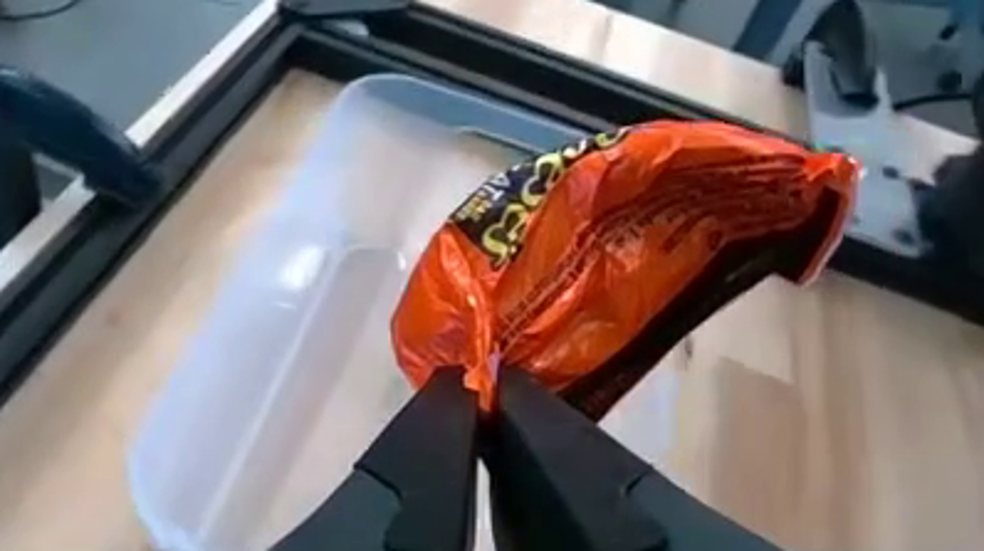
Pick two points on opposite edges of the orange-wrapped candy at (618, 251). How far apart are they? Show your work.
Physical size ≈ 3.3 cm
Edge pixels: (553, 151), (677, 339)
Size in pixels = √((677 − 553)² + (339 − 151)²) = 225 px
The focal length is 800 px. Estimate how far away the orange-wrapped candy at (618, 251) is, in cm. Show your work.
Depth = focal length × physical size ÷ size in pixels = 800 × 3.3 ÷ 225 = 11.7 cm
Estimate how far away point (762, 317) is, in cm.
36.7
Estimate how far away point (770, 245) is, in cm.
11.5
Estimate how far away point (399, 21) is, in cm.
44.7
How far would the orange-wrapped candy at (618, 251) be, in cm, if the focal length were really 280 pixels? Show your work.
Depth = focal length × physical size ÷ size in pixels = 280 × 3.3 ÷ 225 = 4.1 cm
